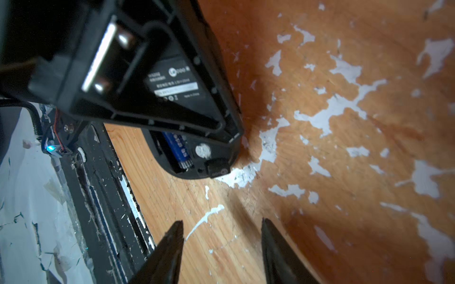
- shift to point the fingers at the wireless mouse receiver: Left: 0.4 centimeters, up: 2.5 centimeters.
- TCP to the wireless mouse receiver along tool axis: 2.2 centimeters.
